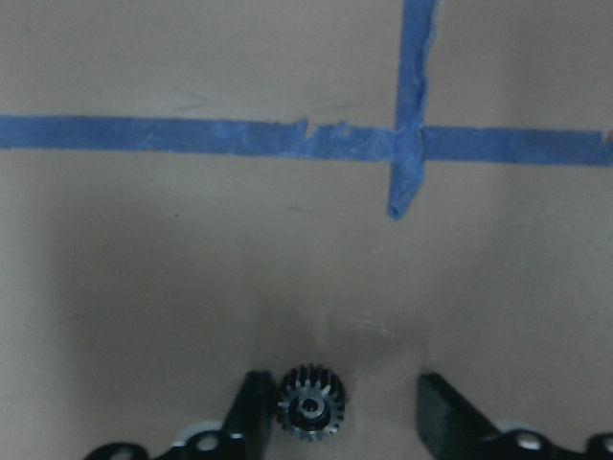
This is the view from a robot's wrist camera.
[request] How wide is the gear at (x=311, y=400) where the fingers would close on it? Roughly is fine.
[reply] About 2cm across.
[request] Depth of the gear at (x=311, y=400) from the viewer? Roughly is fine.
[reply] Around 14cm.
